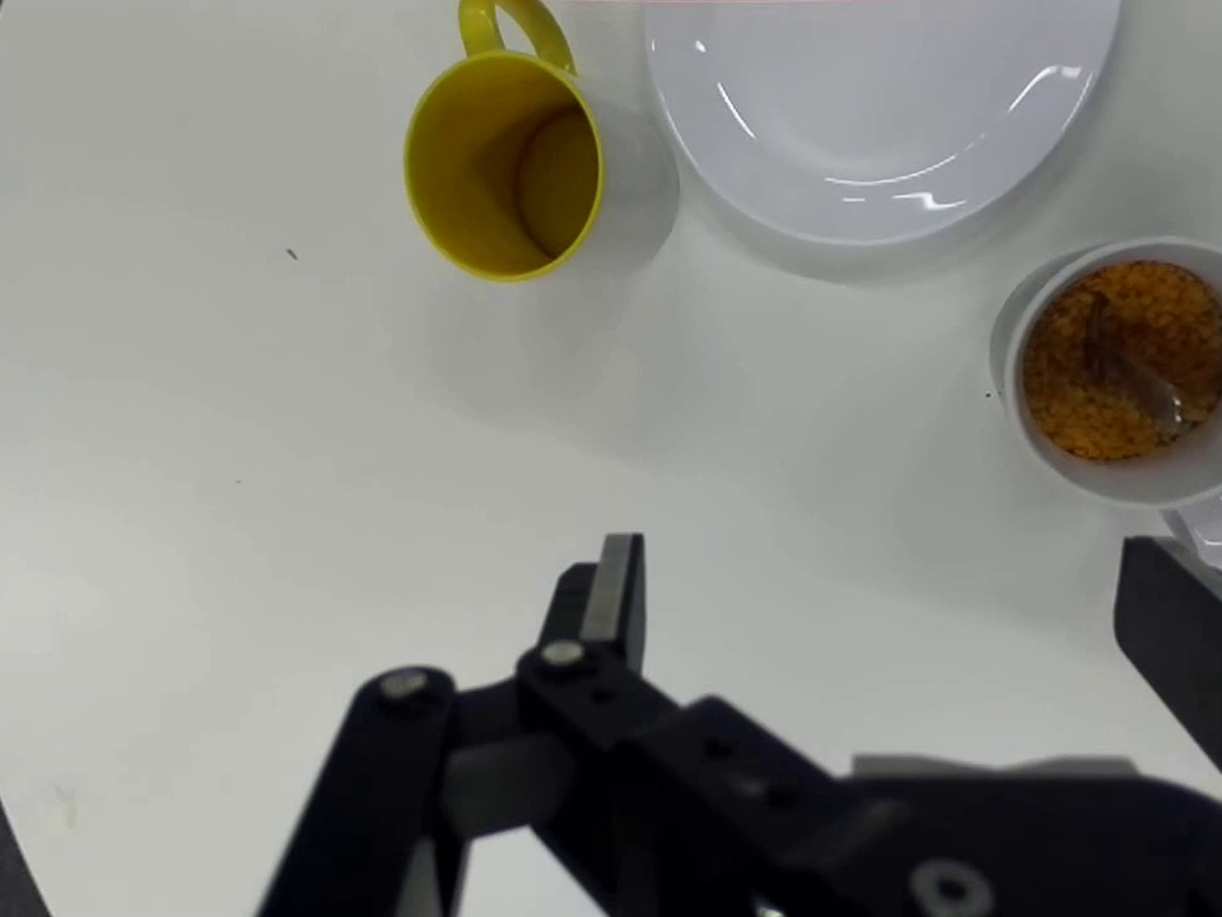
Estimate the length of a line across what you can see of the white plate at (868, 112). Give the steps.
Actual size ≈ 16.9 cm
Edge pixels: (667, 122), (1069, 122)
Size in the image = 1069 − 667 = 402 px
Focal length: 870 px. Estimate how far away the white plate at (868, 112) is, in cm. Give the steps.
Distance from the camera = focal length × actual size ÷ size in the image = 870 × 16.9 ÷ 402 = 36.6 cm
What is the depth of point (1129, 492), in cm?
31.8
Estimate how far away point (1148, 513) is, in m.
0.378
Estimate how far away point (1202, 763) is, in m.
0.393
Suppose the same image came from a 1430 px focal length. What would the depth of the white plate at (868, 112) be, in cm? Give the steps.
Distance from the camera = focal length × actual size ÷ size in the image = 1430 × 16.9 ÷ 402 = 60.1 cm
